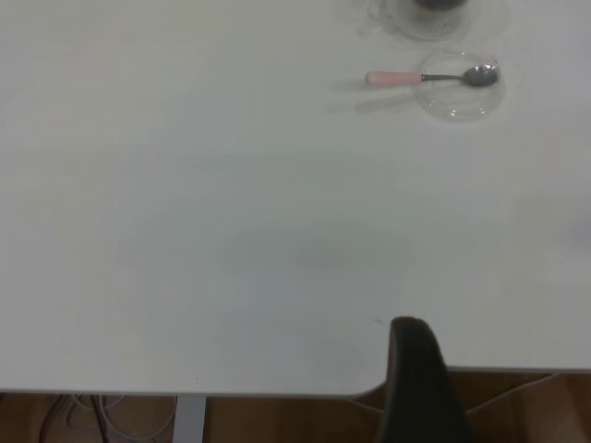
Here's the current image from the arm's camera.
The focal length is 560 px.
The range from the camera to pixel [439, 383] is 9.6 cm.
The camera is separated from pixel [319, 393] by 44.9 cm.
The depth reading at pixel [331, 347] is 46.2 cm.
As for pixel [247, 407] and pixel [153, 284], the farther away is pixel [247, 407].
